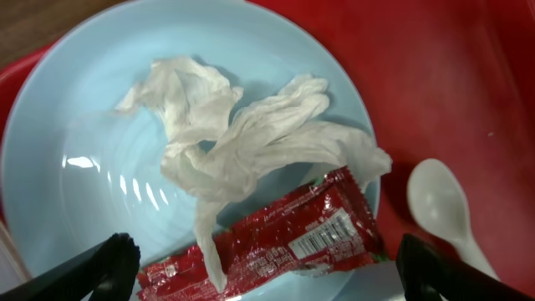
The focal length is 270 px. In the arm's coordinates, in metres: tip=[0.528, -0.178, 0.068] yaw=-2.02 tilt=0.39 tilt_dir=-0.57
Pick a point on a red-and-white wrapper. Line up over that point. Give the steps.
Red-and-white wrapper: pixel (313, 231)
Going straight down, the gripper lands at: (262, 212)
Gap right in the picture ≈ 0.025 m
Gap up in the picture ≈ -0.008 m
Picture right, in the arm's axes = (cos(yaw), sin(yaw)) = (cos(-2.02), sin(-2.02)) = (-0.434, -0.901)
Picture up, in the arm's axes = (-sin(yaw), cos(yaw)) = (0.901, -0.434)
Move = gap right × picture right + gap up × picture up = 0.025 × (-0.434, -0.901) + (-0.008) × (0.901, -0.434) = (-0.018, -0.019) m
Target = tip + move = (0.528, -0.178) + (-0.018, -0.019) = (0.510, -0.197) m
Length of the move = √((-0.018)² + (-0.019)²) = 0.026 m
Already lined up (within 0.02 m)? 0.026 ≥ 0.02, so no
